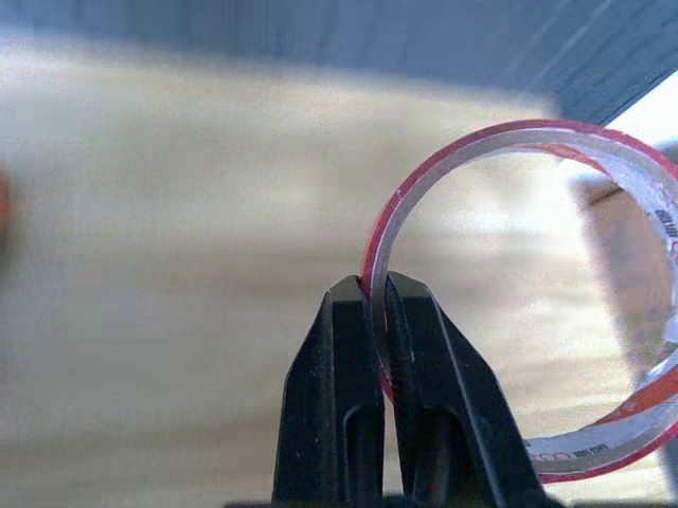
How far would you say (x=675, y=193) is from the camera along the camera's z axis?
10.0 centimetres

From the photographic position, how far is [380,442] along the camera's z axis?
6.4cm

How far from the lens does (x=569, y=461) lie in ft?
0.292

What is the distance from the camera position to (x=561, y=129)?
0.309ft

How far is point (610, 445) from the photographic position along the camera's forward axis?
0.091 m

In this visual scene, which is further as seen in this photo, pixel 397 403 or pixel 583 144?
pixel 583 144

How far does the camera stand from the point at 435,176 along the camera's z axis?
0.305 feet

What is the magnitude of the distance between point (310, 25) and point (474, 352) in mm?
242

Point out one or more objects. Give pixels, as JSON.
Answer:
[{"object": "tape", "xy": [507, 297]}]

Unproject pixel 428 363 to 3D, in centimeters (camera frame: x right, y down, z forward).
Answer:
(1.5, 1.7, 6.7)

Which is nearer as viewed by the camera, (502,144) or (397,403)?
(397,403)

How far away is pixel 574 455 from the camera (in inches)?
3.58

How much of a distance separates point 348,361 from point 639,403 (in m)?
0.079

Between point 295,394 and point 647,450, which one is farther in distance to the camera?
point 647,450

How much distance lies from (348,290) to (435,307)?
18mm

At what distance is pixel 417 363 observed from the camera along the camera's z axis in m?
0.068

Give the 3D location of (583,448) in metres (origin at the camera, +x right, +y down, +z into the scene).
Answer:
(0.056, 0.043, 0.093)
